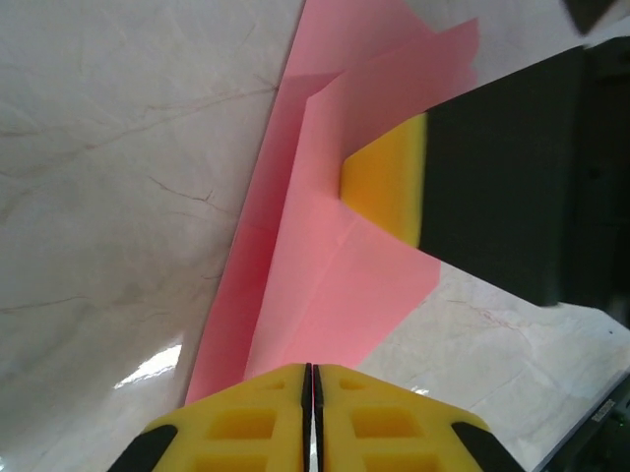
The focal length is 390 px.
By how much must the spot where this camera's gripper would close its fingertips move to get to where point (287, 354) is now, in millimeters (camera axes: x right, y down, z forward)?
(-8, 5, 39)

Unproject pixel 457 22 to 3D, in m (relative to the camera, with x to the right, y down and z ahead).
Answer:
(0.062, -0.091, 0.161)

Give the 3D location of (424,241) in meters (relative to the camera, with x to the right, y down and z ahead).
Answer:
(0.030, 0.001, 0.100)

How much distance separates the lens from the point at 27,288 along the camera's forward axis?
8.5 cm

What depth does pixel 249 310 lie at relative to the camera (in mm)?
120

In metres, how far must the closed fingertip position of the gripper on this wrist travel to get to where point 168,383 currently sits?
0.043

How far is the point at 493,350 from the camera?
221 millimetres

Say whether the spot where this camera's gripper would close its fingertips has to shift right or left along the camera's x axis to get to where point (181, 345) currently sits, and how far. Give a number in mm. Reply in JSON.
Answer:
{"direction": "left", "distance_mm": 37}

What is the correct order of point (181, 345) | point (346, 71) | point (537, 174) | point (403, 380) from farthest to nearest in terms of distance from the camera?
point (403, 380), point (346, 71), point (181, 345), point (537, 174)

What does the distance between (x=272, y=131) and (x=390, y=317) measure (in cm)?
9.1

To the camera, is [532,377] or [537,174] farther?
[532,377]

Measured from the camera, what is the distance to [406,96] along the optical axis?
14.9cm

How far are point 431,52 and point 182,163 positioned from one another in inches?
4.41

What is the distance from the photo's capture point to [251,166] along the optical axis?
0.114 m

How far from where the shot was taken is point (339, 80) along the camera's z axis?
0.422ft

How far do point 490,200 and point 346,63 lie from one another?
0.069 meters

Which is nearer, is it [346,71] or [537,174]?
[537,174]

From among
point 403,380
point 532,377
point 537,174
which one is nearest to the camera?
point 537,174

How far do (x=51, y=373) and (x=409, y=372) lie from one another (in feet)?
0.458

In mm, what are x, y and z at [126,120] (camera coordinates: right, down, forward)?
(-44, -28, 93)

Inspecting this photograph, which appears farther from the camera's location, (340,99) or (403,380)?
(403,380)

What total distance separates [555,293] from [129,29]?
117mm

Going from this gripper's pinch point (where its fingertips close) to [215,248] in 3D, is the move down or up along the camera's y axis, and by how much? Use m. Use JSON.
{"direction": "up", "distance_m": 0.032}

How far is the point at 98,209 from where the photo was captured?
0.092 metres

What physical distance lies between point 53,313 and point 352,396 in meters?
0.071

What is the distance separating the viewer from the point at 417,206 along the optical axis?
10.0 cm

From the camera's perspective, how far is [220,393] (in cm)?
7.3
